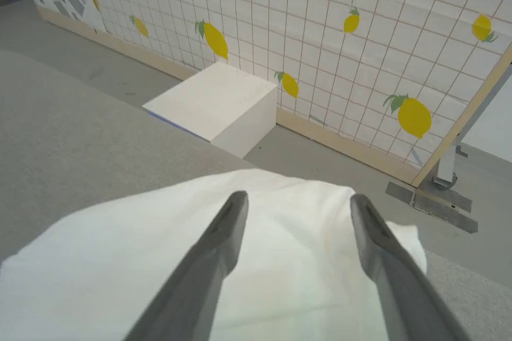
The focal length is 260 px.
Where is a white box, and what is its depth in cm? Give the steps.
Pixel: (214, 99)
Edges: (181, 81), (272, 128)
Span in the image = √((272 − 181)² + (128 − 81)²) = 102 px
True span ≈ 29.2 cm
Distance = focal length × true span / span in the image = 260 × 29.2 / 102 = 74.4 cm
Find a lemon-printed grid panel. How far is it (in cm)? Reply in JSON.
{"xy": [373, 39], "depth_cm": 53.8}
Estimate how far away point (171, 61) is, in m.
0.923
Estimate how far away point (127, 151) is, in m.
0.253
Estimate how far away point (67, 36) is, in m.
1.120
